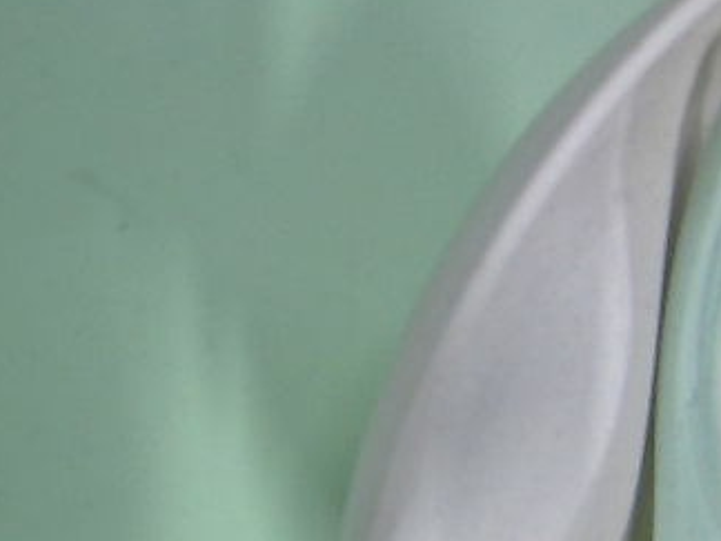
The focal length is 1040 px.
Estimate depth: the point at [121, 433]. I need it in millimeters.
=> It's about 216 millimeters away.
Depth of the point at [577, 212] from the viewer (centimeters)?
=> Maybe 18.0 centimeters.
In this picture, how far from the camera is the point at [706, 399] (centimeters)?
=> Approximately 20.7 centimeters.
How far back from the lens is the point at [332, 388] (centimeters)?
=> It's roughly 24.6 centimeters from the lens.
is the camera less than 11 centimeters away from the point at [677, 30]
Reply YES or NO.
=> NO.
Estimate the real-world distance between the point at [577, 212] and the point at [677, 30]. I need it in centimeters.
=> That's roughly 3.3 centimeters.
